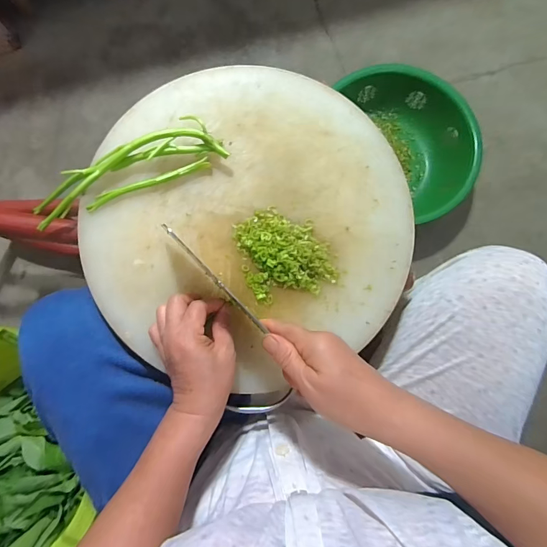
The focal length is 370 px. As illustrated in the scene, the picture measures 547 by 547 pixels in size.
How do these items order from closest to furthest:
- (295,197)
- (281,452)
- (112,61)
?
(281,452) < (295,197) < (112,61)

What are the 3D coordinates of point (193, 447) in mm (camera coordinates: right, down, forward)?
(-76, 158, 343)

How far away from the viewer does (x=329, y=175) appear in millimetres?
433

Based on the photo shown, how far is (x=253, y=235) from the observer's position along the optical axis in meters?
0.41

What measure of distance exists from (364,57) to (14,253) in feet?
3.03

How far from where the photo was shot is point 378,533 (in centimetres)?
27.5

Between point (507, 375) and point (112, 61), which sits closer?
point (507, 375)

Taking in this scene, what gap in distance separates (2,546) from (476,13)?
4.637 feet

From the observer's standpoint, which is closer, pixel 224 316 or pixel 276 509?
pixel 276 509

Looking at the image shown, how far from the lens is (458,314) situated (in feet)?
1.37

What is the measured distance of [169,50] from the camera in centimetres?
84.8

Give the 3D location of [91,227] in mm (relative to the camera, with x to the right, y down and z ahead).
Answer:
(-206, -53, 397)

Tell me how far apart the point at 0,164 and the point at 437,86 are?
98.0 centimetres

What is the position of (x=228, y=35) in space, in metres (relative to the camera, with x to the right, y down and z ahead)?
(-0.112, -0.573, 0.852)

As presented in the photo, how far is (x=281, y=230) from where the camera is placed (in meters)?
0.41

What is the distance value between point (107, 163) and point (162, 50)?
24.71 inches

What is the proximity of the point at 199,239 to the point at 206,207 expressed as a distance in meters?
0.04

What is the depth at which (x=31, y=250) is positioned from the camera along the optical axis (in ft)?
2.59

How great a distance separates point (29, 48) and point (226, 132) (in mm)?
773

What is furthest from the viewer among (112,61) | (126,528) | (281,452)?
(112,61)

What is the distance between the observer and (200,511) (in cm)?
38.1

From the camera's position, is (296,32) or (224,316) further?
(296,32)

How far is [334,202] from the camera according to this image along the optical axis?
1.414ft
